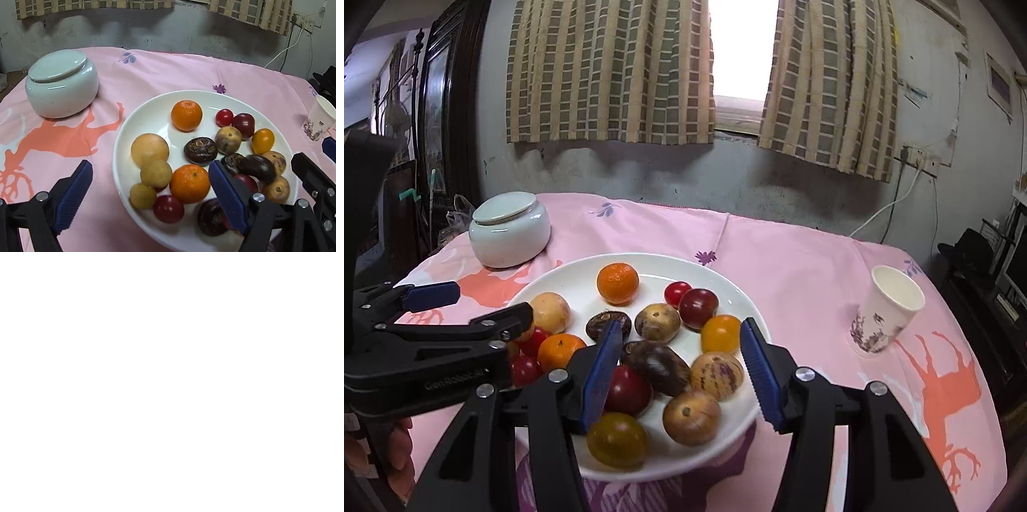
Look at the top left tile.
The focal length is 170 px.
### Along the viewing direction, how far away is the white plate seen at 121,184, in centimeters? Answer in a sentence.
The white plate seen at 121,184 sits 16.3 cm from the camera.

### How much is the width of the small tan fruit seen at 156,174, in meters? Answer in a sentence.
Width-wise, the small tan fruit seen at 156,174 comes in at 0.031 m.

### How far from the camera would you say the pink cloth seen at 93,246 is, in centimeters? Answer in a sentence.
The camera is separated from the pink cloth seen at 93,246 by 13.3 cm.

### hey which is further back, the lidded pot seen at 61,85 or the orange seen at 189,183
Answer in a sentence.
Of the lidded pot seen at 61,85 and the orange seen at 189,183, the more distant from the viewpoint is the lidded pot.

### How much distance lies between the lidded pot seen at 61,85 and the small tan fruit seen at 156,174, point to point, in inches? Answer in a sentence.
The distance of the lidded pot seen at 61,85 from the small tan fruit seen at 156,174 is about 7.4 in.

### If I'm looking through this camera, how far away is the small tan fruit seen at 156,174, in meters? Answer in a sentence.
The small tan fruit seen at 156,174 lies at roughly 0.150 m from the camera.

